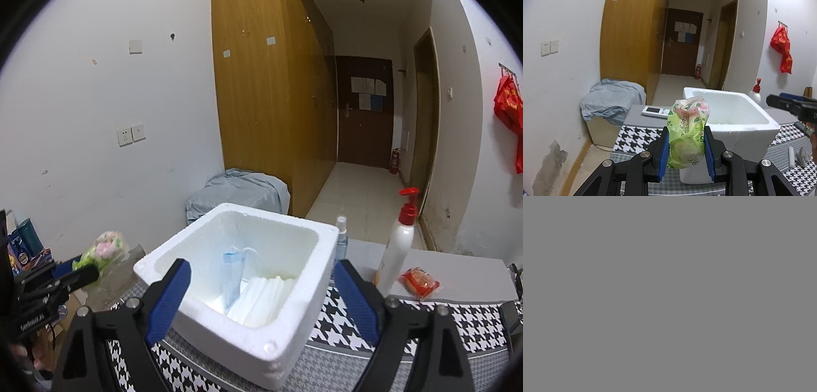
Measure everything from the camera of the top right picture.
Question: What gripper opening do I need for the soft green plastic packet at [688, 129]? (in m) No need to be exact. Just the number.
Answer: 0.03

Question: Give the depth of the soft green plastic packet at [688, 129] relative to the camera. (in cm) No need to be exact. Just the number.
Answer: 11

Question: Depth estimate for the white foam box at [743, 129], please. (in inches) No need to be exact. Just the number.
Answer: 7

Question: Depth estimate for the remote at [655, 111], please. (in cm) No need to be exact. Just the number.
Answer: 48

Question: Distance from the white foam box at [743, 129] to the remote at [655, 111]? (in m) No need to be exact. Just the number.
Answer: 0.36

